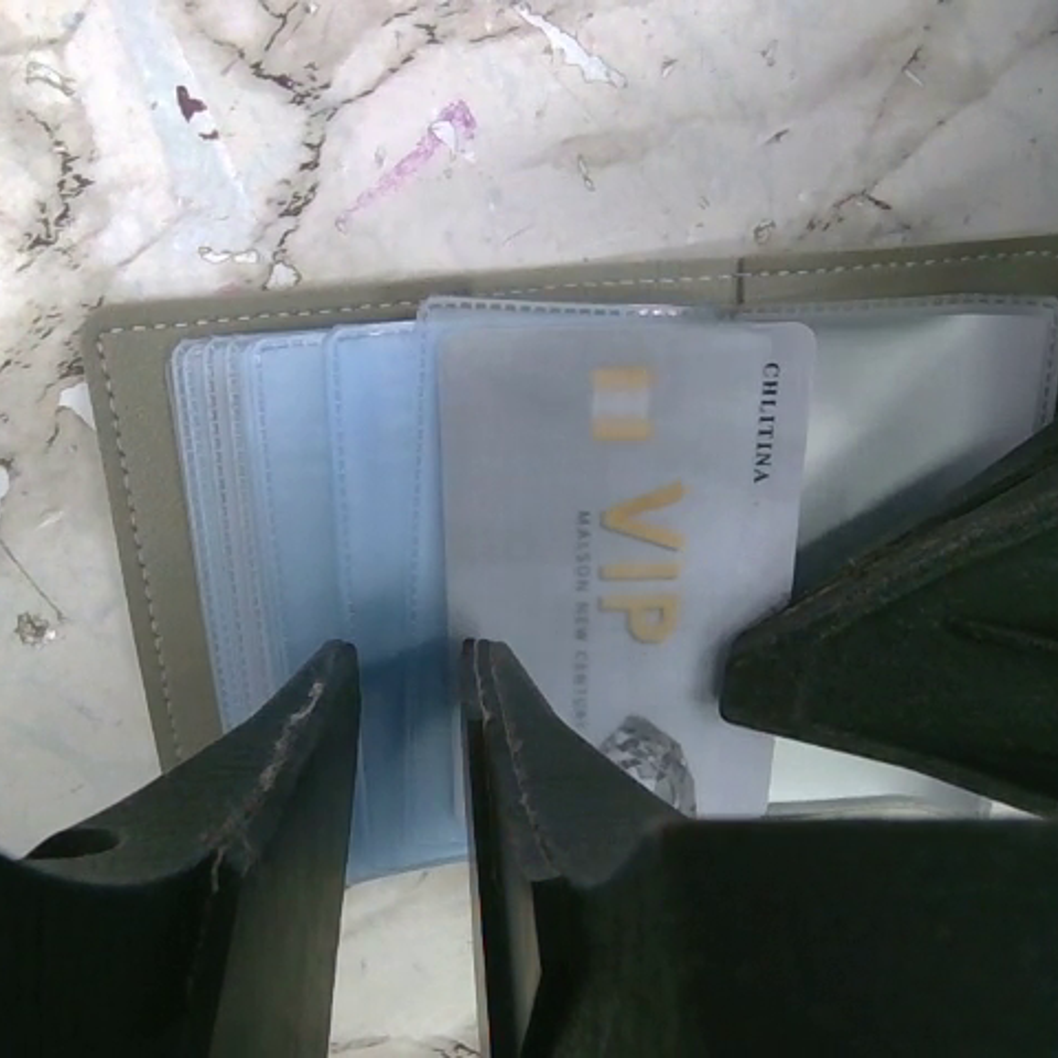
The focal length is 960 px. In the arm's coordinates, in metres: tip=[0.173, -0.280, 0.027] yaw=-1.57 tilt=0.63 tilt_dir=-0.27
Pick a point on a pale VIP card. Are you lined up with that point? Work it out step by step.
Pale VIP card: pixel (624, 424)
Spot straight below the gripper: (410, 651)
Offset right in the image ≈ 0.031 m
Offset up in the image ≈ 0.036 m
Image right, in the arm's axes = (cos(yaw), sin(yaw)) = (cos(-1.57), sin(-1.57)) = (0.001, -1.000)
Image up, in the arm's axes = (-sin(yaw), cos(yaw)) = (1.000, 0.001)
Move = offset right × image right + offset up × image up = 0.031 × (0.001, -1.000) + 0.036 × (1.000, 0.001) = (0.036, -0.031) m
Goal = tip + move = (0.173, -0.280) + (0.036, -0.031) = (0.209, -0.311) m
Distance to move = √(0.036² + (-0.031)²) = 0.048 m
Lined up (within 0.02 m)? 0.048 ≥ 0.02, so no
